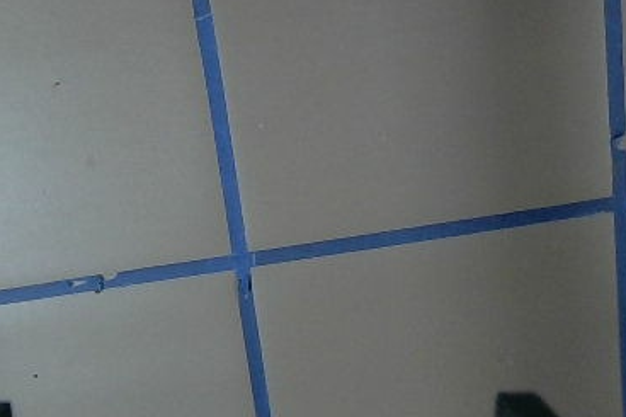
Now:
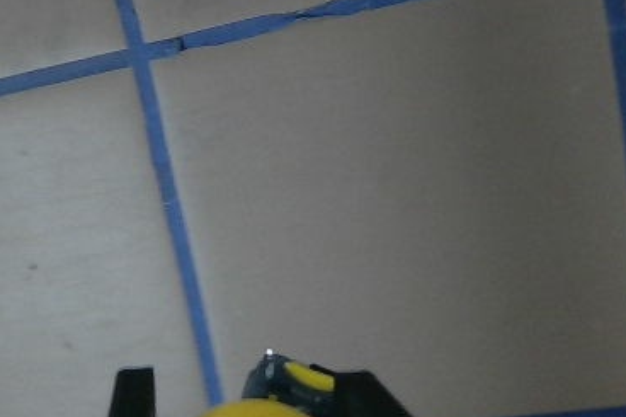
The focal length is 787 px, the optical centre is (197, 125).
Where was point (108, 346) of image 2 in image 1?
[133, 162]
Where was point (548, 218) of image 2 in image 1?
[536, 36]
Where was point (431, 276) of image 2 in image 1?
[435, 89]
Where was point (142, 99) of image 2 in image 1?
out of view
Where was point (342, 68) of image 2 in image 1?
out of view
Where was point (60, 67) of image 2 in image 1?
out of view
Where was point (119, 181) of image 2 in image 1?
out of view
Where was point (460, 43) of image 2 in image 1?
out of view
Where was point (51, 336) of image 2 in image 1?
[71, 153]
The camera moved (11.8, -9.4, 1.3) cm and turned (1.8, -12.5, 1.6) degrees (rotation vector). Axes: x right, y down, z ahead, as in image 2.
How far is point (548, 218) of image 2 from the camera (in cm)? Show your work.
In image 1: (536, 36)
Lens distortion: small
Without the rotation = (536, 36) rotated by (-1.8, 12.5, -1.6) degrees = (760, 38)
Shift in x = 760 - 548 = 212 px
Pixels from centre = 760 - 197 = 563 px
Depth = (focal length * move right - pixels from centre * move ahead) / shift = (787 * 11.8 - 563 * 1.3) / 212 = (9286.6 - 731.9) / 212 = 8554.7 / 212 = 40.4 cm
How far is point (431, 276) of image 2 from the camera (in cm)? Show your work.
In image 1: (435, 89)
Lens distortion: small
Without the rotation = (435, 89) rotated by (-1.8, 12.5, -1.6) degrees = (638, 102)
Shift in x = 638 - 431 = 207 px
Pixels from centre = 638 - 197 = 441 px
Depth = (focal length * move right - pixels from centre * move ahead) / shift = (787 * 11.8 - 441 * 1.3) / 207 = (9286.6 - 573.3) / 207 = 8713.3 / 207 = 42.1 cm
